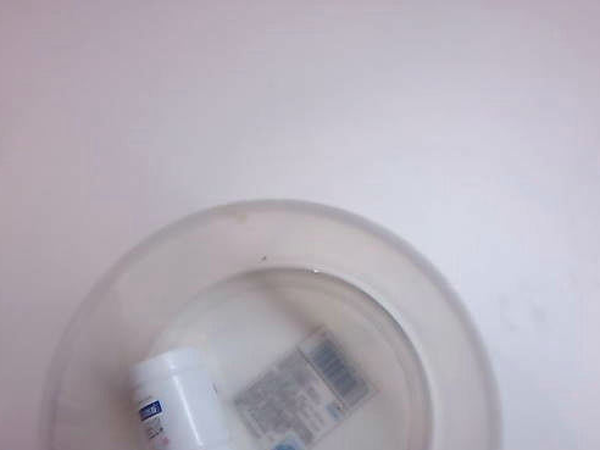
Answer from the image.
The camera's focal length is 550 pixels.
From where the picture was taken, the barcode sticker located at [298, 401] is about 25.9 centimeters away.
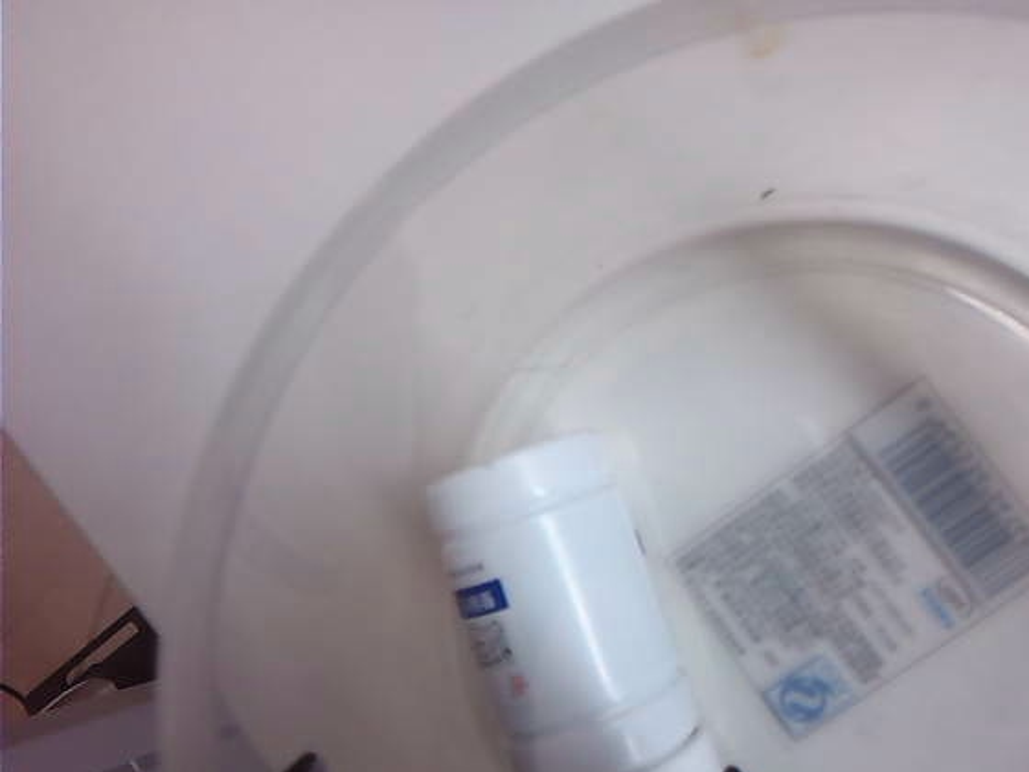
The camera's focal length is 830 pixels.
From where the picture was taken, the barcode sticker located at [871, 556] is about 15.4 centimeters away.
